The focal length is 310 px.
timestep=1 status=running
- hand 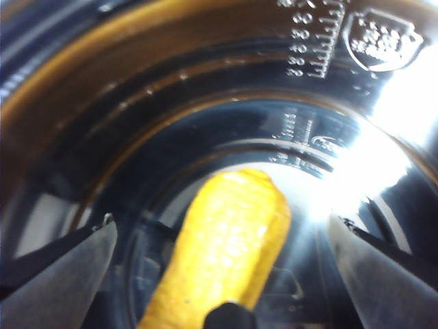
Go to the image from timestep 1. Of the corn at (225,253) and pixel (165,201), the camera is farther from pixel (165,201).
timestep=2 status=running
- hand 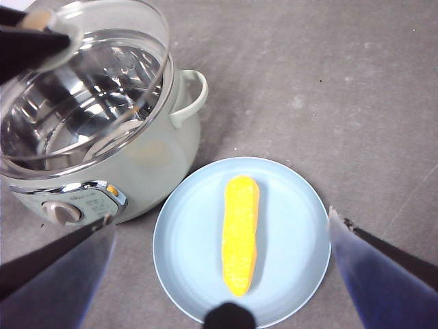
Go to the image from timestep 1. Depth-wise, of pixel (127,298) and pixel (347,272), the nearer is pixel (347,272).
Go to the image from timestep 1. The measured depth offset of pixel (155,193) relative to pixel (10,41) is 81 millimeters.
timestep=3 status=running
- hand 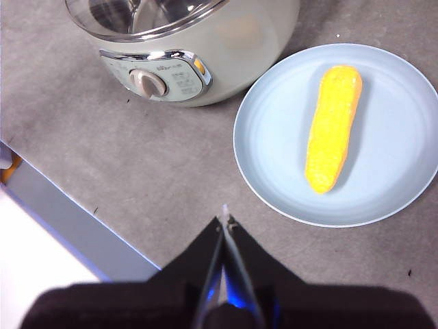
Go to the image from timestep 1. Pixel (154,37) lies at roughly 117 millimeters from the camera.
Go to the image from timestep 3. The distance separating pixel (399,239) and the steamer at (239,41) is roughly 236 millimeters.
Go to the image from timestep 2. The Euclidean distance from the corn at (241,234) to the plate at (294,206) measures 81 millimeters.
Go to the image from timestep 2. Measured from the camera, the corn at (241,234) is 332 millimeters away.
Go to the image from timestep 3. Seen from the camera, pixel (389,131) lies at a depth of 311 millimeters.
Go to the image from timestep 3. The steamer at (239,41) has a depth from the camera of 301 millimeters.
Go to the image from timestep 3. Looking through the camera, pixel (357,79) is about 305 millimeters away.
